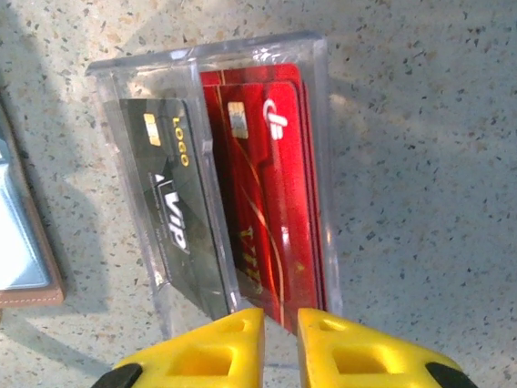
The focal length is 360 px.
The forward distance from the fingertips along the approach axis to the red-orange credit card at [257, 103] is 3.1 centimetres.
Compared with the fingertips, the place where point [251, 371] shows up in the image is lower.
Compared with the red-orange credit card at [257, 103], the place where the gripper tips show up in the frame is lower.
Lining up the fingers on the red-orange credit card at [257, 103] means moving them 0.7 centimetres to the left and 5.1 centimetres up.
